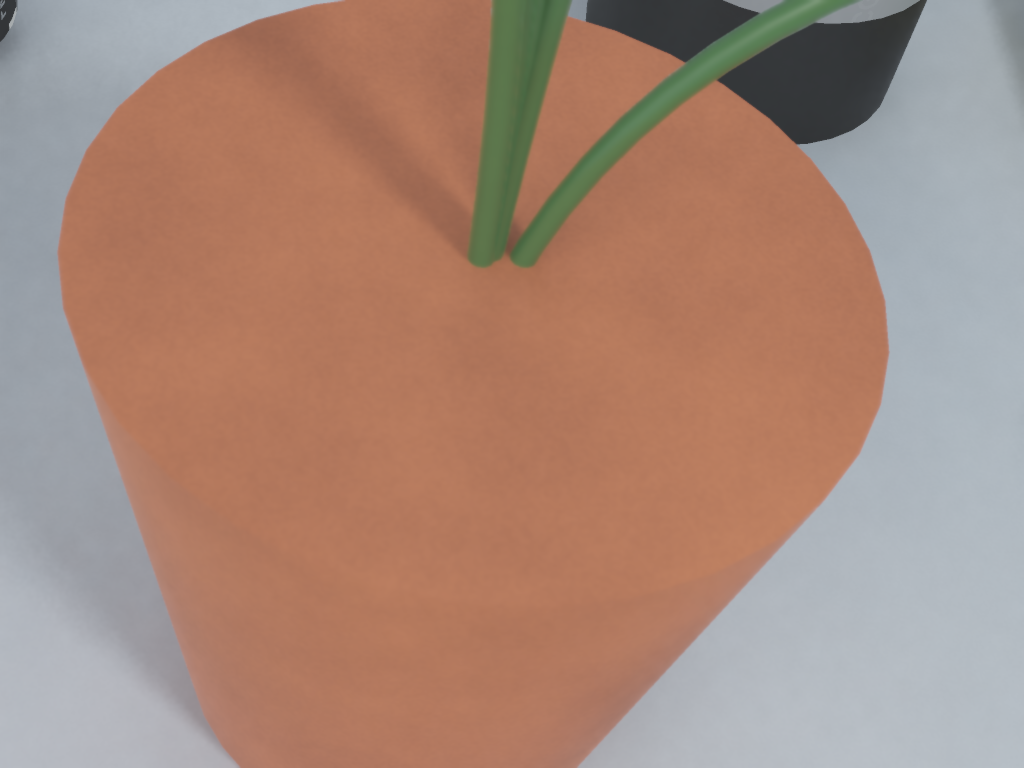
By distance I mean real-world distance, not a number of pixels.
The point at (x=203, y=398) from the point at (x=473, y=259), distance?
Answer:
44 millimeters
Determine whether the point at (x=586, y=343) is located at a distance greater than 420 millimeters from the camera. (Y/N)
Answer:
N
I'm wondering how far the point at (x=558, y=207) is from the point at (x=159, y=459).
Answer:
63 millimeters
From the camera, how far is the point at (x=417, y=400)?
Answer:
205 millimeters
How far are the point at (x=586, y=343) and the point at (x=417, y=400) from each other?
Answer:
26 millimeters
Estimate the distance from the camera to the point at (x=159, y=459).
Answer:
192 millimeters
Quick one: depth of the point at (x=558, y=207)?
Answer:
214 millimeters
